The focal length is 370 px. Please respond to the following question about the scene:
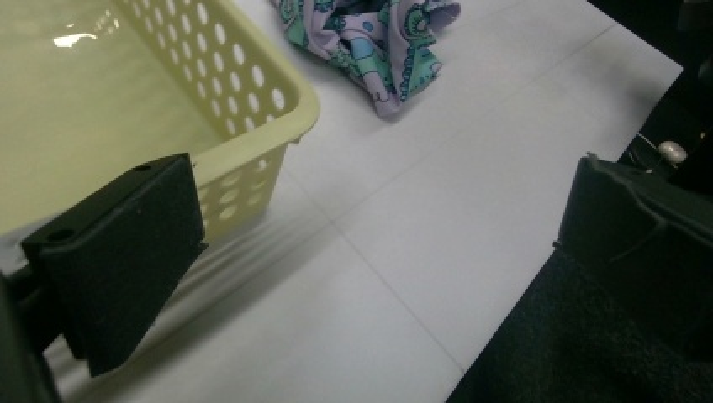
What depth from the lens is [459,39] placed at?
360 millimetres

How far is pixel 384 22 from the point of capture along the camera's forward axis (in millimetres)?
266

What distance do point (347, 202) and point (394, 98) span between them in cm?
9.3

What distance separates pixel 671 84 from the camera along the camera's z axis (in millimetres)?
461

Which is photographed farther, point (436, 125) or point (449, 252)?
point (436, 125)

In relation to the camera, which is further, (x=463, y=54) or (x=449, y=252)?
(x=463, y=54)

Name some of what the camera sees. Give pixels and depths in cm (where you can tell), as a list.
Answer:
- basket [253,126]
- cloth [379,42]: 26.9 cm

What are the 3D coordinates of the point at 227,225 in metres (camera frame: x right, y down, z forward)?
(-0.065, 0.012, 0.185)

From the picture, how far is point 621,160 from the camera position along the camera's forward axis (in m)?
0.346

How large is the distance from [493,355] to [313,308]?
0.101m

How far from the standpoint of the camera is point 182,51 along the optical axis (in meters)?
0.203

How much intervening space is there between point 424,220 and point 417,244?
0.73 inches

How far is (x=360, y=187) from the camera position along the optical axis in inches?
9.07

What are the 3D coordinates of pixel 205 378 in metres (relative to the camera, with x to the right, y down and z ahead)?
(-0.064, 0.075, 0.154)

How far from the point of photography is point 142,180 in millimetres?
70

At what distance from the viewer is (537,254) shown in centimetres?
24.6

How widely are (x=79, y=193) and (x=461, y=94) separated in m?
0.278

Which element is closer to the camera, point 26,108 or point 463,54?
point 26,108
